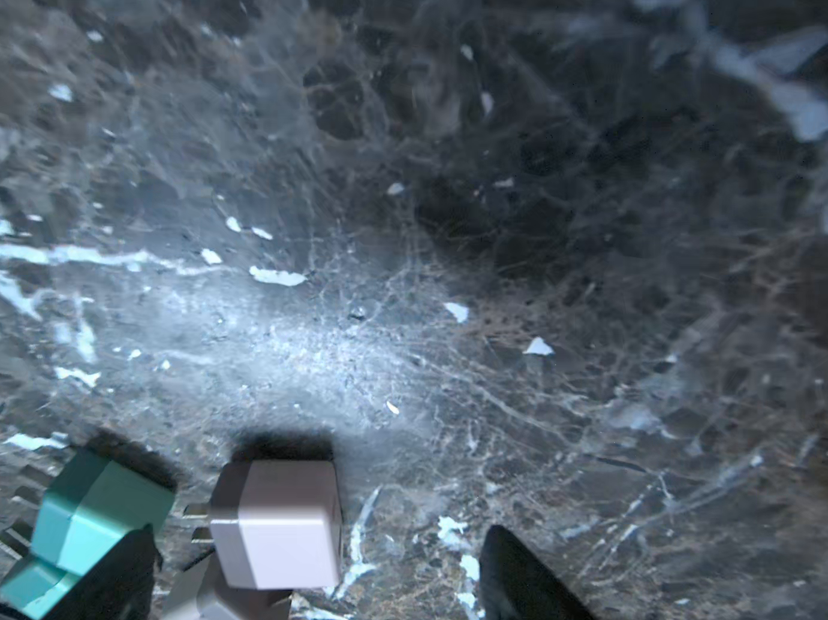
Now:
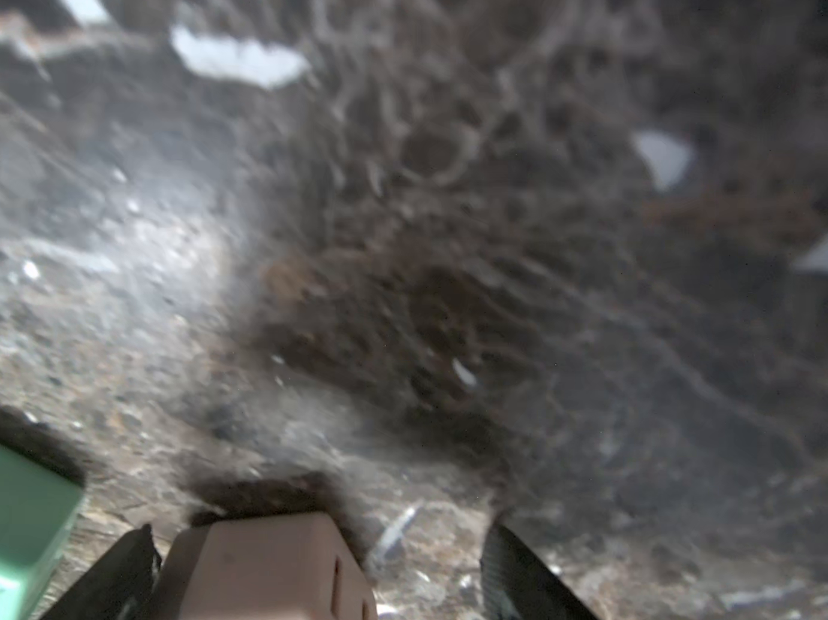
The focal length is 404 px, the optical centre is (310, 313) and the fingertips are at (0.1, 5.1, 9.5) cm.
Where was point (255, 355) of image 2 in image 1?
[284, 404]
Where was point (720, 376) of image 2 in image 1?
[512, 403]
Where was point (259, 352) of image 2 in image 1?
[286, 402]
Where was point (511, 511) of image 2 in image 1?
[431, 486]
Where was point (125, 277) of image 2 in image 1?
[217, 366]
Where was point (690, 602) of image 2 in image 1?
[544, 539]
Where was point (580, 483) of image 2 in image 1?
[463, 465]
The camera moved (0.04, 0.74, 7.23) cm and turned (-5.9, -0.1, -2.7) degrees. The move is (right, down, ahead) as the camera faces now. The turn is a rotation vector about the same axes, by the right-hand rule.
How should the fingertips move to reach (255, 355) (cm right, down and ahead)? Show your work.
Match in image 1: (284, 404)
Lens distortion: small
Without the rotation = (284, 404) rotated by (5.9, 0.1, 2.7) degrees = (282, 360)
Parallax in x = 282 − 255 = 27 px
Pixels from centre = 282 − 310 = -28 px
Depth = (focal length × move right − pixels from centre × move ahead) / parallax = (404 × 0.04 − (-28) × 7.23) / 27 = (16.16 − (-202.44)) / 27 = 218.6 / 27 = 8.1 cm
Right of the camera = (x − centre x) × depth / focal length = (255 − 310) × 8.1 / 404 = -1.1 cm
Down from the camera = (y − centre y) × depth / focal length = (355 − 313) × 8.1 / 404 = 0.8 cm
From the fingertips = (right, down, depth) − fingertips = (-1.1, 0.8, 8.1) − (0.1, 5.1, 9.5) = (-1.2, -4.3, -1.4) cm
Would closing now pinch that exact spot? no
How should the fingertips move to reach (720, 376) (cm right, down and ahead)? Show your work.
Match in image 1: (512, 403)
Lens distortion: small
Without the rotation = (512, 403) rotated by (5.9, 0.1, 2.7) degrees = (506, 369)
Parallax in x = 506 − 720 = -214 px
Pixels from centre = 506 − 310 = 196 px
Depth = (focal length × move right − pixels from centre × move ahead) / parallax = (404 × 0.04 − 196 × 7.23) / (-214) = (16.16 − 1417.08) / (-214) = -1400.92 / (-214) = 6.5 cm
Right of the camera = (x − centre x) × depth / focal length = (720 − 310) × 6.5 / 404 = 6.6 cm
Down from the camera = (y − centre y) × depth / focal length = (376 − 313) × 6.5 / 404 = 1.0 cm
From the fingertips = (right, down, depth) − fingertips = (6.6, 1.0, 6.5) − (0.1, 5.1, 9.5) = (6.5, -4.1, -3.0) cm
Would closing now pinch that exact spot? no
